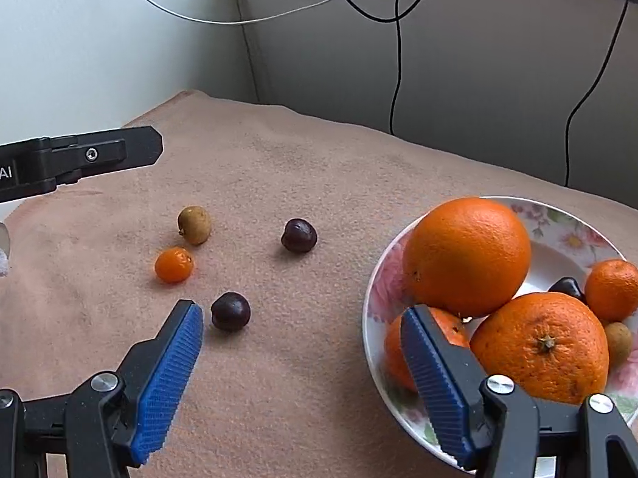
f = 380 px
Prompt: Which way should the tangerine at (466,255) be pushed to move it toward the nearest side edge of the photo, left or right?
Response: Right

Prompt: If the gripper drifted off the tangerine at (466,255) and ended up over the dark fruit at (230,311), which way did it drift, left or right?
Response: Left

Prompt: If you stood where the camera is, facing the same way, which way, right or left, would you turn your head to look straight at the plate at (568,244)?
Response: Right

